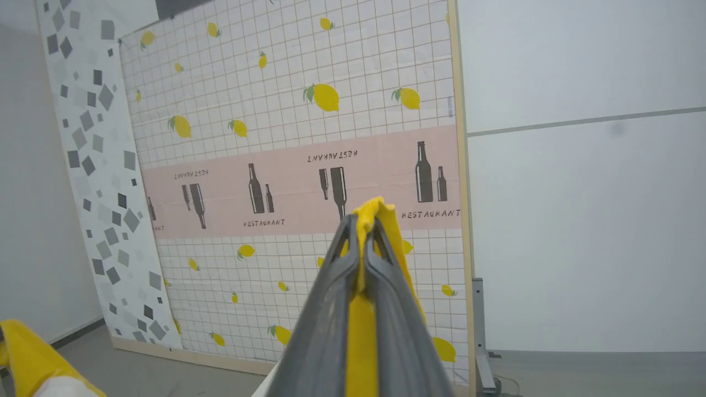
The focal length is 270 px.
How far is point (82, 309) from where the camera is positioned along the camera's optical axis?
1558mm

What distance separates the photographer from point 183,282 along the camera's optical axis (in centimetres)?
114.3

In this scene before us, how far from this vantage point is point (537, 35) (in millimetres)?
794

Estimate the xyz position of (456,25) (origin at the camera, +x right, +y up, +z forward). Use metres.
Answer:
(0.274, 0.453, 0.704)

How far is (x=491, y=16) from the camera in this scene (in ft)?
2.688

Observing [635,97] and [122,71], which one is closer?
[635,97]

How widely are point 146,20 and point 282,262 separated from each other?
1.035 m

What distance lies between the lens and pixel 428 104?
2.484 ft

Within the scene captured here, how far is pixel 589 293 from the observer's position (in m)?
0.862

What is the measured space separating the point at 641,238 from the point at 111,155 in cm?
198.4

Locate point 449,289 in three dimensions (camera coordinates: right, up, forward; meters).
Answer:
(0.296, -0.281, 0.820)

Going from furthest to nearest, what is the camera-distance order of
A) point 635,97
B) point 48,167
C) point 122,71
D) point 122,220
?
point 48,167 → point 122,220 → point 122,71 → point 635,97

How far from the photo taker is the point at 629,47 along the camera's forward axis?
2.403 feet

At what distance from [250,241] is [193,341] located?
61.1cm

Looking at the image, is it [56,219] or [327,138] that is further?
[56,219]

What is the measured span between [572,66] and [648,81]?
0.212m

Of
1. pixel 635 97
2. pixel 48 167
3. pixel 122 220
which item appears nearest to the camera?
pixel 635 97

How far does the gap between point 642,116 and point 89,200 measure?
2.153m

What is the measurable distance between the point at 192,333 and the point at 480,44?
1.588m

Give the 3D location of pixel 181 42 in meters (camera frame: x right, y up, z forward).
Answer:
(-0.611, 0.553, 0.949)

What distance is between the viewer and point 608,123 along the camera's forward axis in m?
0.777

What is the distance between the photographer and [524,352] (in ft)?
3.124

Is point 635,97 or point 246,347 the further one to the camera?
point 246,347
